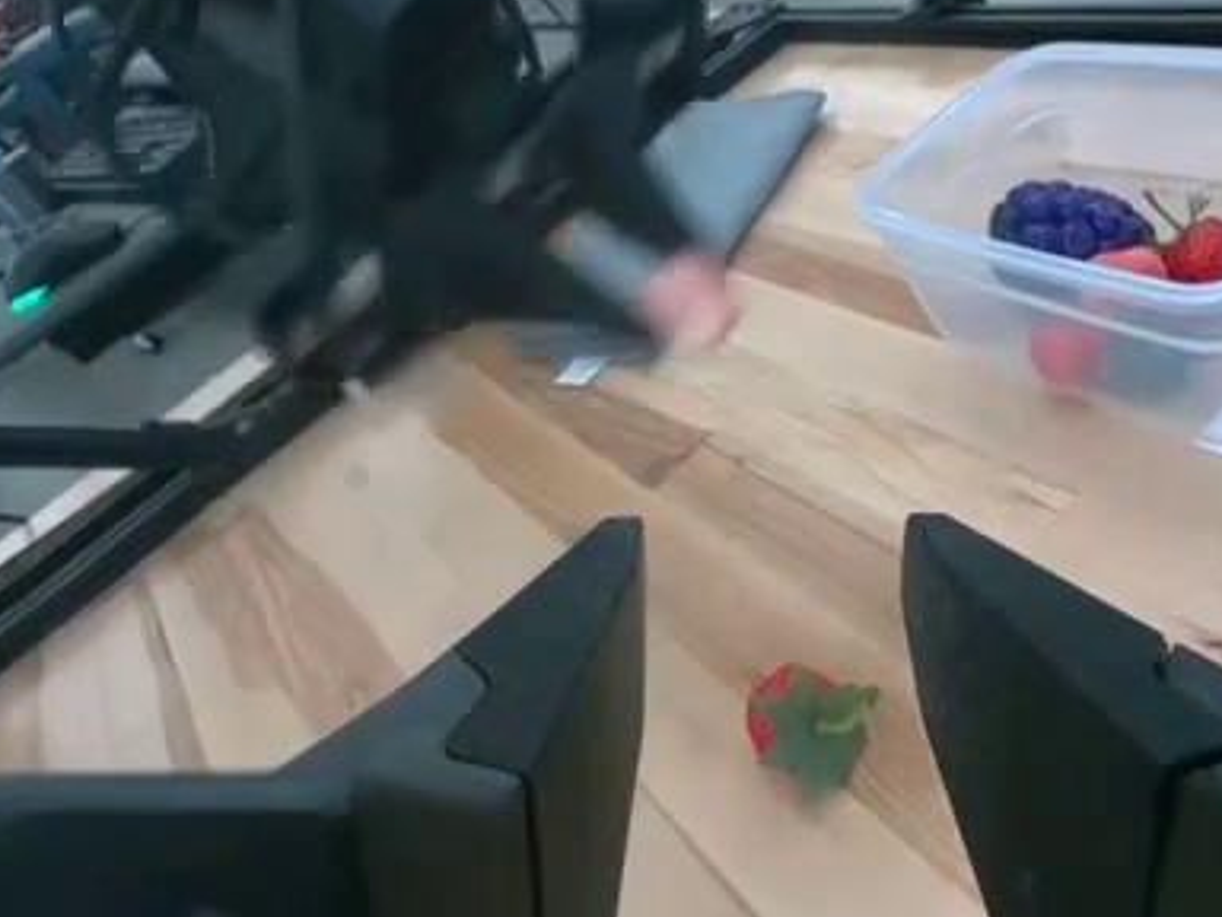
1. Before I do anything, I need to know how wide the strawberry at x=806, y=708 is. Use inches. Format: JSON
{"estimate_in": 1.5}
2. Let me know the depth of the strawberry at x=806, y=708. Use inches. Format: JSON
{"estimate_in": 12.5}
